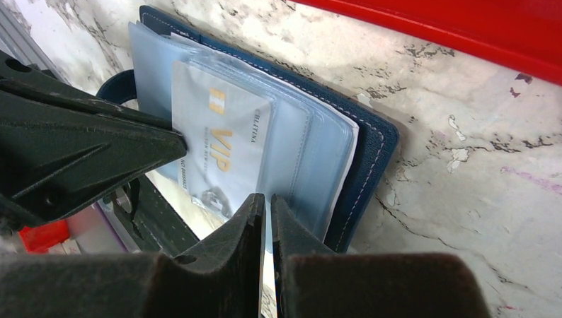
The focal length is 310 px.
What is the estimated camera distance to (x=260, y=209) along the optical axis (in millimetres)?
127

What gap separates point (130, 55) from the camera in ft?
0.689

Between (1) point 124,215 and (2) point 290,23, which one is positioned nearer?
(2) point 290,23

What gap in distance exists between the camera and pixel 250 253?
9.9cm

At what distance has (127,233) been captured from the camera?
364 millimetres

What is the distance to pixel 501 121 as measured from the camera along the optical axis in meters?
0.085

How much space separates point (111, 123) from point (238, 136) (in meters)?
0.061

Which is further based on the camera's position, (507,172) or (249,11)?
(249,11)

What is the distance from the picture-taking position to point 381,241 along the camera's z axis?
0.416 feet

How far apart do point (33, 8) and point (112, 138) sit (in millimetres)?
273

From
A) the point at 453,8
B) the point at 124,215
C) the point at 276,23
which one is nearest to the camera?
the point at 453,8

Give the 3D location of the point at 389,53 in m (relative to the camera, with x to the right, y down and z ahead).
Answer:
(0.035, -0.034, 0.098)

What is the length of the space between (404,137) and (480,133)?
0.022 m

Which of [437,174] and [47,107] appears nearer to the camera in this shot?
[437,174]

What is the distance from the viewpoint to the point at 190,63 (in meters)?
0.142

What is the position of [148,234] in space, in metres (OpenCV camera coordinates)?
(-0.135, 0.077, 0.310)

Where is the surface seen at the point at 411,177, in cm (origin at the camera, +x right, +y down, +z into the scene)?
(4.6, 0.6, 10.8)

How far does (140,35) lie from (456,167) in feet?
0.517

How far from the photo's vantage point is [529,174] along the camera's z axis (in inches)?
3.36

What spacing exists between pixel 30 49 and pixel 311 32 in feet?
1.336

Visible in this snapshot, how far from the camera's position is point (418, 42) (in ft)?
0.301

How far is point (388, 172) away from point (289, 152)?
0.134 feet

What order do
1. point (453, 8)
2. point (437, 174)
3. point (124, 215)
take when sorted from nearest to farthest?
point (453, 8) → point (437, 174) → point (124, 215)
